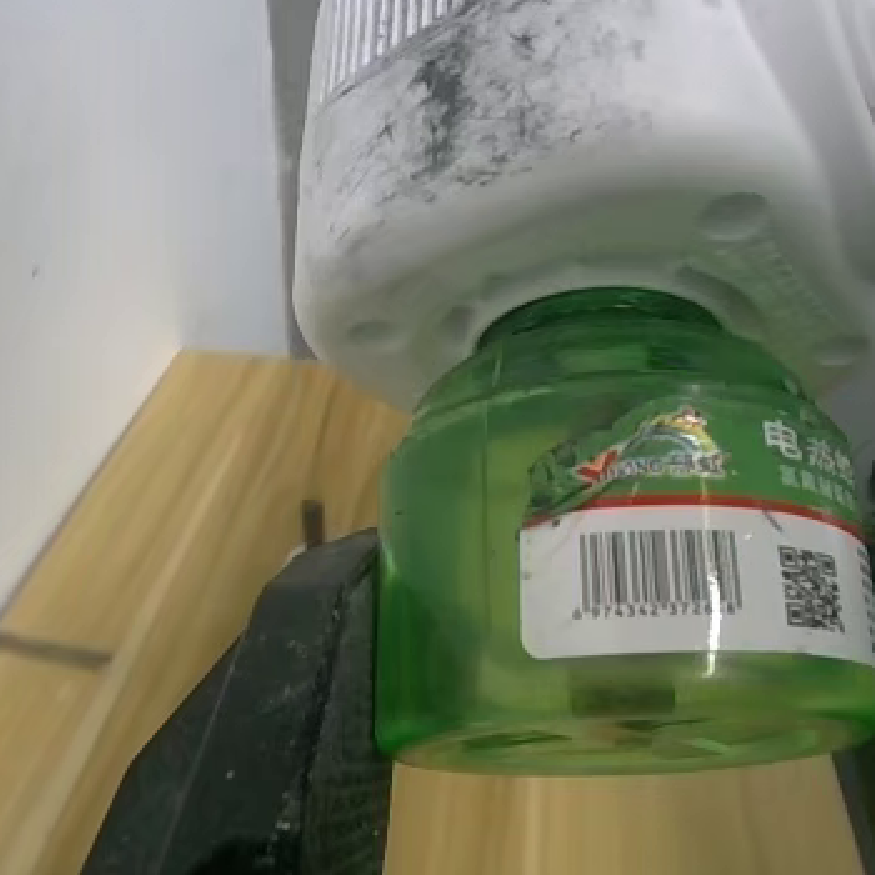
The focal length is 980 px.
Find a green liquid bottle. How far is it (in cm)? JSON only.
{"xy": [628, 566], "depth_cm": 6.8}
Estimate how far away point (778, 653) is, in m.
0.067
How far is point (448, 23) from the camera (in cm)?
8.4
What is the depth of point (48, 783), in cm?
27.6
